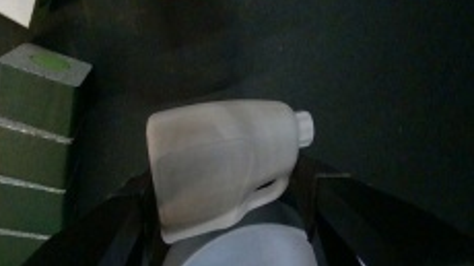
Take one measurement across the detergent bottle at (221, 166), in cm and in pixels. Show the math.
Physical span ≈ 5.8 cm
Edges: (154, 178), (298, 154)
Span in pixels = √((298 − 154)² + (178 − 154)²) = 146 px
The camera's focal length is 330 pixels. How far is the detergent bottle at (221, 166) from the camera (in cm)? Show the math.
Depth = focal length × physical span / span in pixels = 330 × 5.8 / 146 = 13.1 cm
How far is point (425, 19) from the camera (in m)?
0.211
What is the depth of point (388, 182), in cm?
24.0
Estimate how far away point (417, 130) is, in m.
0.232
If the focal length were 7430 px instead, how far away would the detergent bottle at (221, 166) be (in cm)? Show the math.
Depth = focal length × physical span / span in pixels = 7430 × 5.8 / 146 = 295.2 cm
